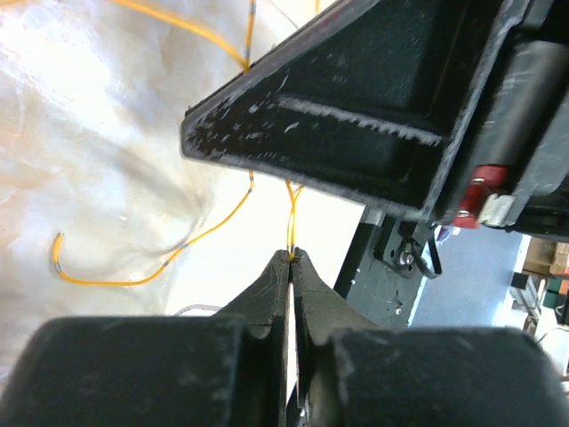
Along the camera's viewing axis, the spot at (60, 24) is 4.5 inches out.
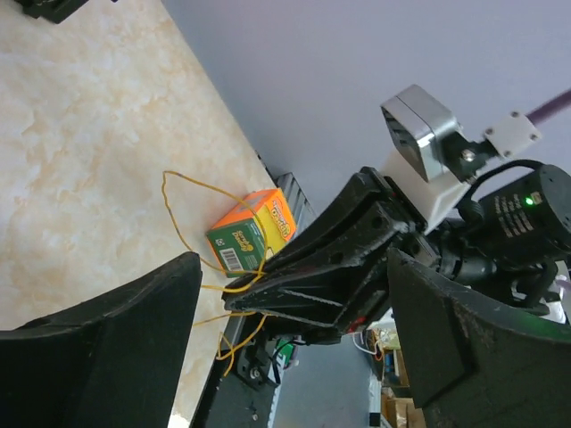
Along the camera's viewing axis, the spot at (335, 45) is 21.3 inches out.
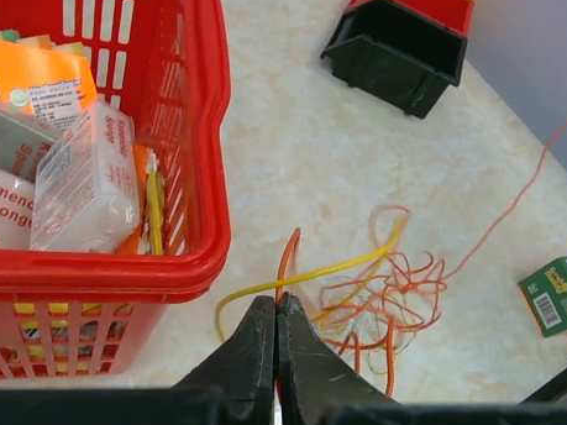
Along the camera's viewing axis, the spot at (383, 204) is 23.0 inches out.
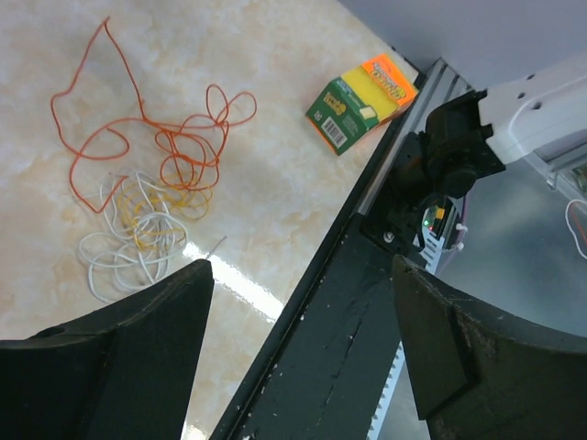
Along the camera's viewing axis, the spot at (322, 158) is 17.7 inches out.
